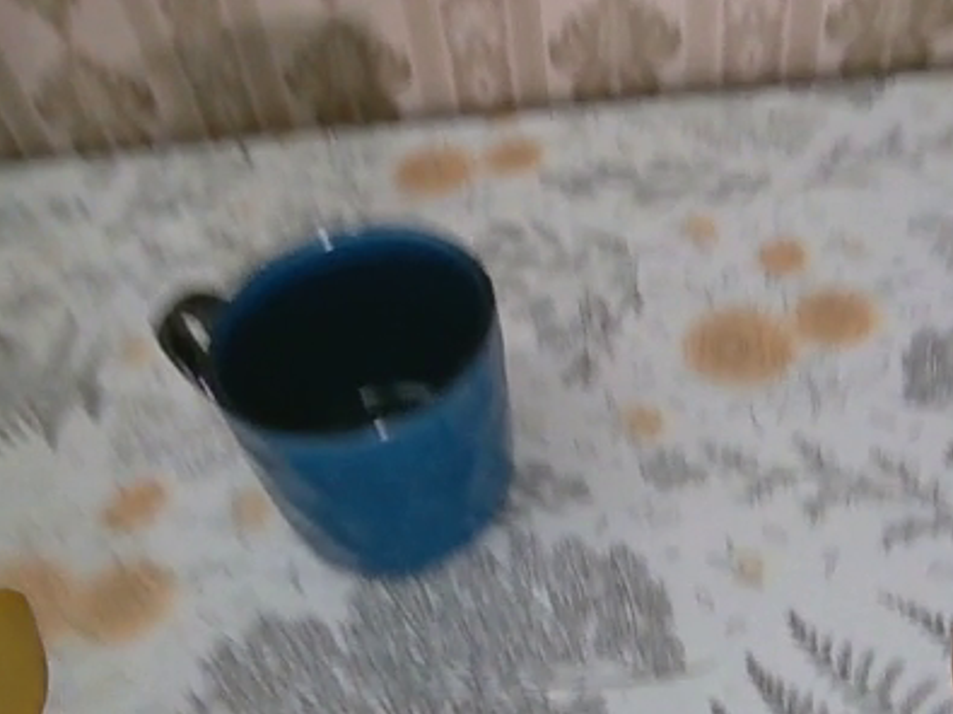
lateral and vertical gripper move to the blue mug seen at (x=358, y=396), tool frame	5 cm left, 11 cm down
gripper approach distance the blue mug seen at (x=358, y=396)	22 cm
